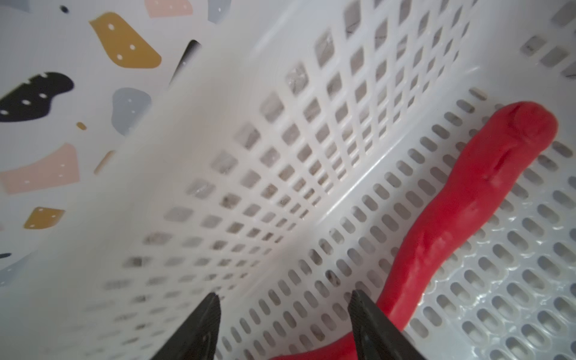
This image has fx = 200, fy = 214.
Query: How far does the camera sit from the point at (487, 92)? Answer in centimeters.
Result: roughly 11.9 centimeters
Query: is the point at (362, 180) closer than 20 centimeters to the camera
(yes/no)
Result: yes
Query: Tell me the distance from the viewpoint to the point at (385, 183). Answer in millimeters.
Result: roughly 128 millimeters
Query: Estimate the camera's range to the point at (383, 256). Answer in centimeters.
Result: roughly 12.4 centimeters
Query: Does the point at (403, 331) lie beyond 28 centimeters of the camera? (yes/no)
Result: no
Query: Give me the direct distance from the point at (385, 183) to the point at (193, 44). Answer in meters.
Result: roughly 0.188 meters
